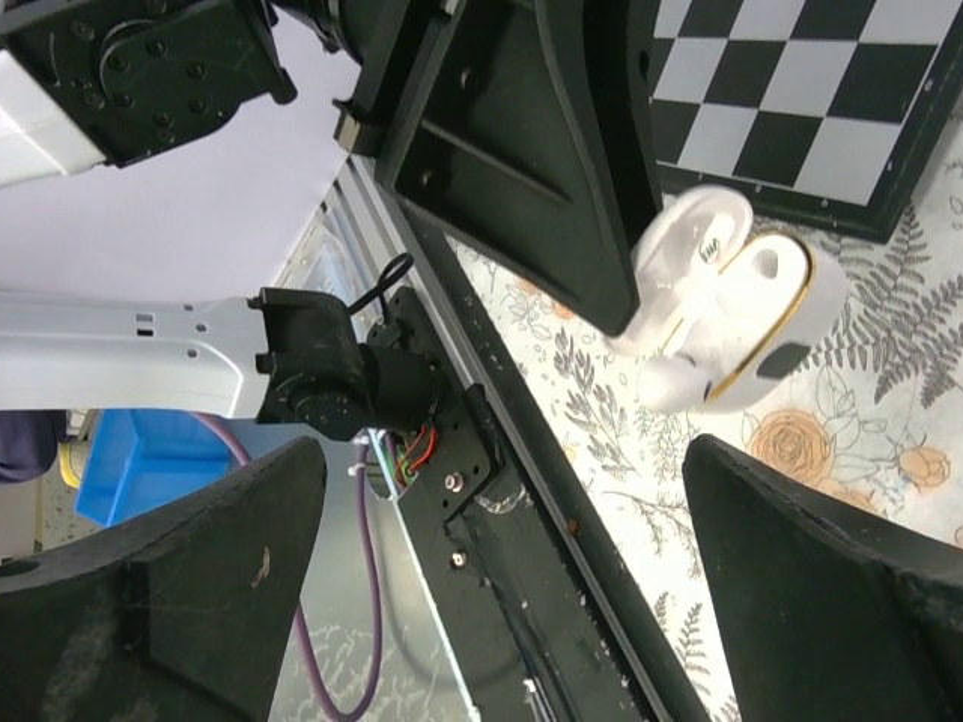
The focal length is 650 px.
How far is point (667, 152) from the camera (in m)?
0.366
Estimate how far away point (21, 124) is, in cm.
22.5
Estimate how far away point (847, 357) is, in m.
0.301
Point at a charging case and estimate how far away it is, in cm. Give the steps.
Location: (738, 316)
Edges: (650, 409), (771, 232)
Apparent span = sqrt((771 - 650)**2 + (409 - 232)**2) = 214 px
Actual span ~ 5.2 cm
Distance from the camera = focal length * actual span / apparent span = 650 * 5.2 / 214 = 15.8 cm
